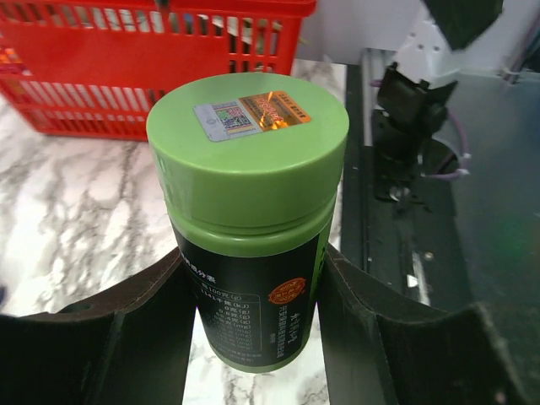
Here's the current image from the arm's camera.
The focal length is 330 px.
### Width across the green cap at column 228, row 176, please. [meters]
About 0.042m

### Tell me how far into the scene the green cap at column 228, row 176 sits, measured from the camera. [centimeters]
About 6.4cm

